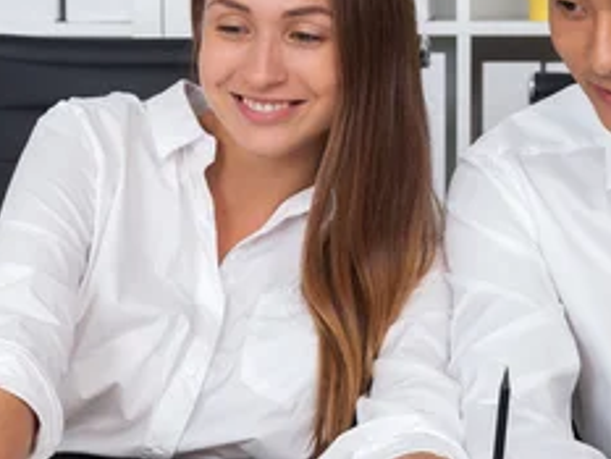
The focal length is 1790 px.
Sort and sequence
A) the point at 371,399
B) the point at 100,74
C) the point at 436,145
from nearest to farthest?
the point at 371,399
the point at 100,74
the point at 436,145

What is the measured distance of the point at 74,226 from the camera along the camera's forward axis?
1704 millimetres

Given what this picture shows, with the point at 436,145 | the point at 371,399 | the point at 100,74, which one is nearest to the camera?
the point at 371,399

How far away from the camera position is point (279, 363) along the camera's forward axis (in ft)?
5.67

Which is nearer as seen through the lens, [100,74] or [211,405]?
[211,405]

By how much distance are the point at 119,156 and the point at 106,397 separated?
24cm

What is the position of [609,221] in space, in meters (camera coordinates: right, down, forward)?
(0.30, -0.01, 1.73)

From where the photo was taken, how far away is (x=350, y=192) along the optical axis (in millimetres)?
1708

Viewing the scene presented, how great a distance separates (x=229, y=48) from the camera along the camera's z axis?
5.59ft

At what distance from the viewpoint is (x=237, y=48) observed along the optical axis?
1.70 m

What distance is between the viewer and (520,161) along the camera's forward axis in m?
1.78

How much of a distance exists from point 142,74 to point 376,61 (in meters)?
0.48

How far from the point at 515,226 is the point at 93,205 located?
41 centimetres

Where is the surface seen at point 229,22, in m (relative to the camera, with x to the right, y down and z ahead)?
(-0.07, -0.20, 1.71)

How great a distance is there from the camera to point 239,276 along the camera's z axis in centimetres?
177

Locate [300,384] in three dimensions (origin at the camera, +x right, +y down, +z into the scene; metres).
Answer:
(0.00, 0.15, 1.72)

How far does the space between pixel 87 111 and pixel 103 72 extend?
0.35 m

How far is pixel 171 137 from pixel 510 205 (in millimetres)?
341

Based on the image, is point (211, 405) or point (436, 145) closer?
point (211, 405)

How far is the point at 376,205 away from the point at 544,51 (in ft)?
3.59

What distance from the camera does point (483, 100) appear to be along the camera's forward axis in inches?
101

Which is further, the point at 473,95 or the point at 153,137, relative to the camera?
the point at 473,95

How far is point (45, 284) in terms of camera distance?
160 cm
